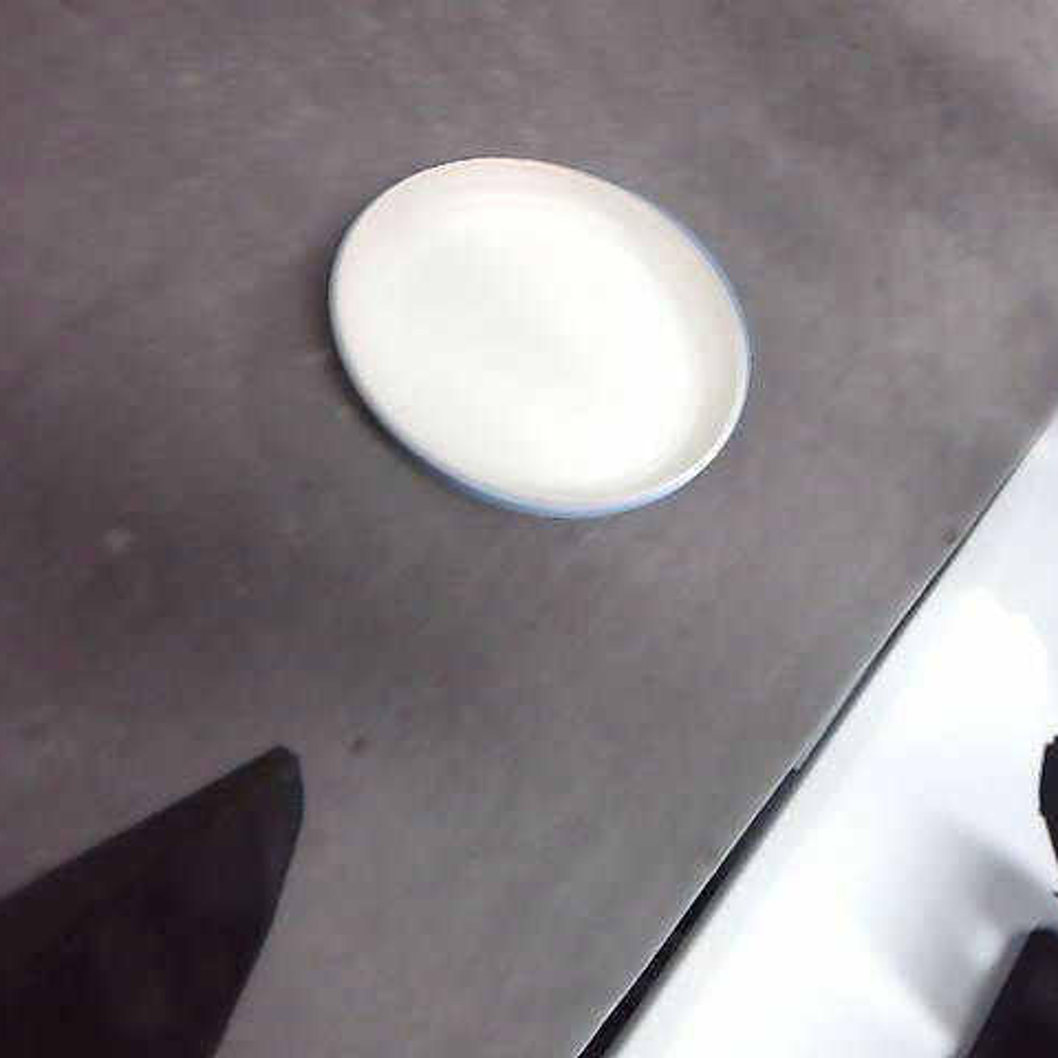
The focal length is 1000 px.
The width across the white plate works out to 20.6 centimeters.
